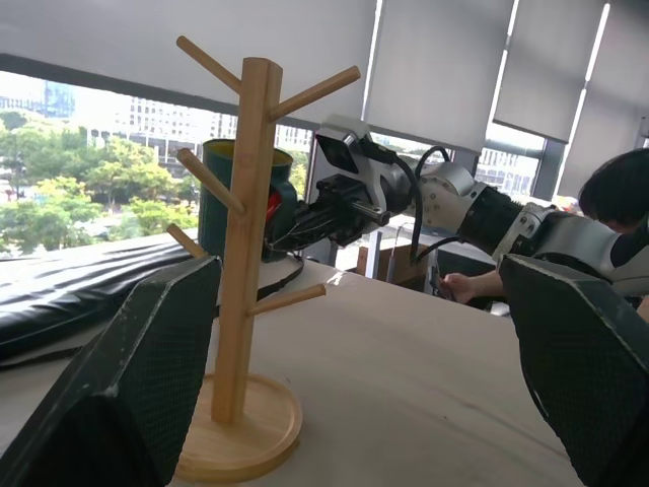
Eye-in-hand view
Q1. i need the depth for point (313, 220)
I need it in cm.
A1. 37.0 cm

Q2. Guess how far point (250, 277) is from the lens. I need it in cm.
A2. 29.9 cm

Q3. distance from point (250, 277) to point (313, 220) in cm?
A3. 9.6 cm

Q4. Which sits closer to the camera, point (29, 366) or point (219, 458), in this frame?
A4. Point (219, 458)

Q5. In this picture, how far from the camera is point (539, 235) in cm?
A5. 35.3 cm

